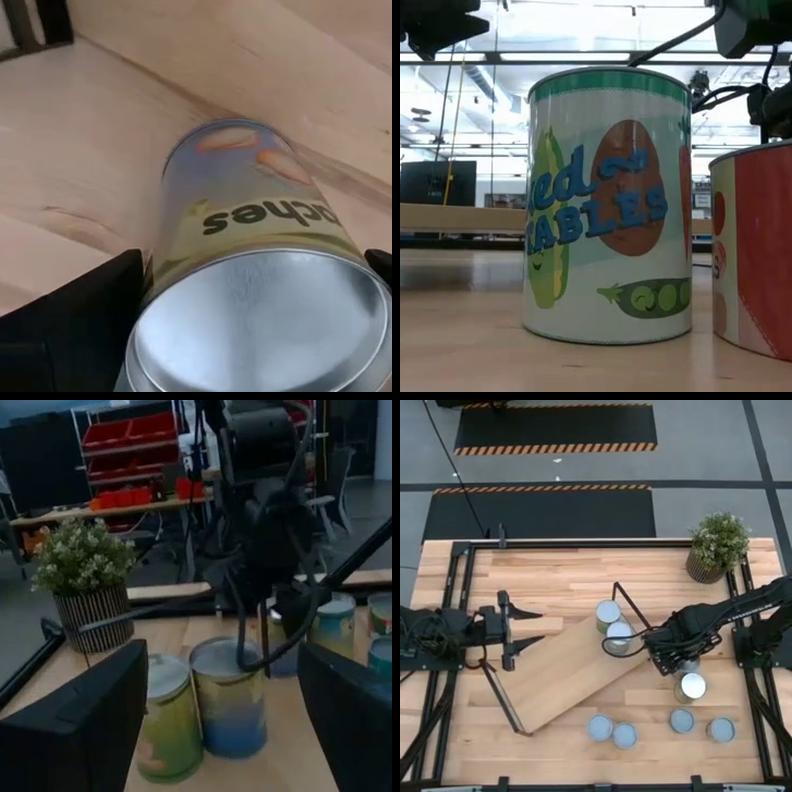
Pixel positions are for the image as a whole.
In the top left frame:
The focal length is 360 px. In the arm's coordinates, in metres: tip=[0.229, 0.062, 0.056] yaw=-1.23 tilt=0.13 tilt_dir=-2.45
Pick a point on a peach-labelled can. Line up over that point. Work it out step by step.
Peach-labelled can: pixel (255, 288)
Where the gripper would land: (259, 261)
Offset right in the picture ≈ -0.004 m
Offset up in the picture ≈ 0.007 m, ignoring height (the point only appears below the landing spot because of the viewpoint)
Picture right, in the arm's axes = (cos(yaw), sin(yaw)) = (cos(-1.23), sin(-1.23)) = (0.334, -0.942)
Picture up, in the arm's axes = (-sin(yaw), cos(yaw)) = (0.942, 0.334)
Move = offset right × picture right + offset up × picture up = -0.004 × (0.334, -0.942) + 0.007 × (0.942, 0.334) = (0.005, 0.006) m
Goal = tip + move = (0.229, 0.062) + (0.005, 0.006) = (0.234, 0.068) m
Distance to move = √(0.005² + 0.006²) = 0.008 m
Lined up before the move (within 0.02 m)? 0.008 < 0.02, so yes
